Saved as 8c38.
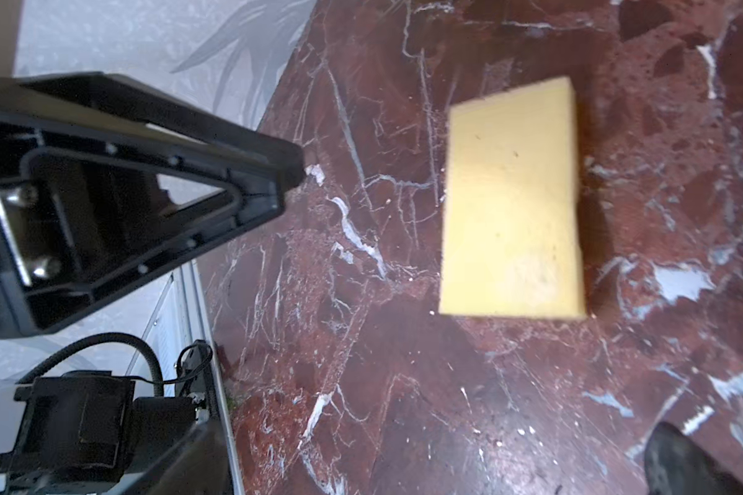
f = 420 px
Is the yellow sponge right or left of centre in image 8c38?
right
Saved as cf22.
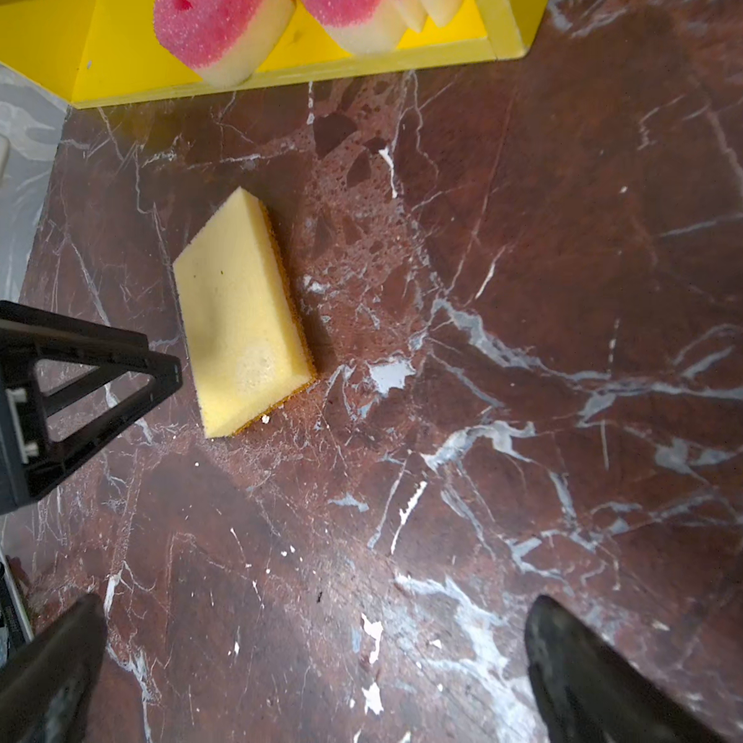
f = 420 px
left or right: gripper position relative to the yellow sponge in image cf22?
right
